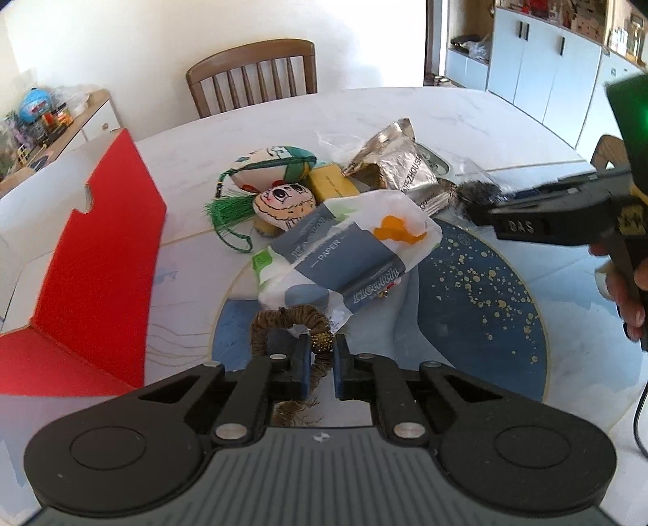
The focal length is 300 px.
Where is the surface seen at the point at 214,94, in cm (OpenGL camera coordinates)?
(-37.8, 62.0, -89.9)

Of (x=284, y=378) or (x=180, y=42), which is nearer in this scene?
(x=284, y=378)

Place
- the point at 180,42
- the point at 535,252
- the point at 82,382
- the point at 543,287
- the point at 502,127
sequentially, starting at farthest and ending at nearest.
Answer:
the point at 180,42, the point at 502,127, the point at 535,252, the point at 543,287, the point at 82,382

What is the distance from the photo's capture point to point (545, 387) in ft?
0.512

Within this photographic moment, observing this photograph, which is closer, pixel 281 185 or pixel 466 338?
pixel 466 338

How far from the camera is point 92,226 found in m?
0.162

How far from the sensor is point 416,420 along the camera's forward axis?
62 mm

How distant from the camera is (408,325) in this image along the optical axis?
200 millimetres

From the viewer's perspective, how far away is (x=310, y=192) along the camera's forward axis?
0.806 feet

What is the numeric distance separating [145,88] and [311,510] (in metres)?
1.254

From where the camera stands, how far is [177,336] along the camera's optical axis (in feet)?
0.685

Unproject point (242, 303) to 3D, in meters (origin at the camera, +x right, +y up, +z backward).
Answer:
(-0.059, -0.025, -0.223)

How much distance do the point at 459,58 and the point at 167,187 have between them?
115.13 inches

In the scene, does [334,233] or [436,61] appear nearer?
[334,233]

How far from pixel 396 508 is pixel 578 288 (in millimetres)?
273

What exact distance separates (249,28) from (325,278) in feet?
3.583

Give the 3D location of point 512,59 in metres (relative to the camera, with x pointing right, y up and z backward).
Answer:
(1.443, 1.587, -1.526)

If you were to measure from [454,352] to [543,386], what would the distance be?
0.075 m

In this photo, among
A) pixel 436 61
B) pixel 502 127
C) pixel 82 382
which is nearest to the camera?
pixel 82 382

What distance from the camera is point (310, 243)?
0.175 metres

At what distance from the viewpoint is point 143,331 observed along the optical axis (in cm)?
20.7

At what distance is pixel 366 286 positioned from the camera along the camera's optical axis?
18.4 cm

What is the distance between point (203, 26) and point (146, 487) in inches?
46.95
